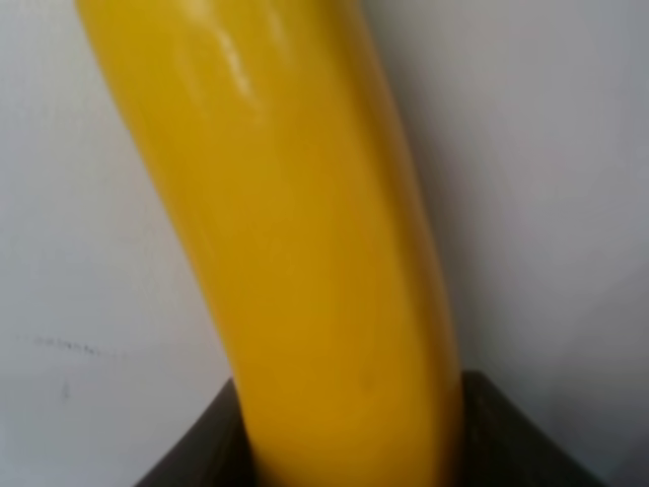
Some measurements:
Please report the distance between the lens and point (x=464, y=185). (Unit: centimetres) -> 11.5 centimetres
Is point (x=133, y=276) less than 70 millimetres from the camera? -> no
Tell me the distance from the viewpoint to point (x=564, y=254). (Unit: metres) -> 0.121 metres
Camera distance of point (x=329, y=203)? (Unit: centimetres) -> 7.9 centimetres
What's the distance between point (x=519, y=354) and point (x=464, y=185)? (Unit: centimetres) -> 4.0 centimetres
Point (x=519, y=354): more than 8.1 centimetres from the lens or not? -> yes
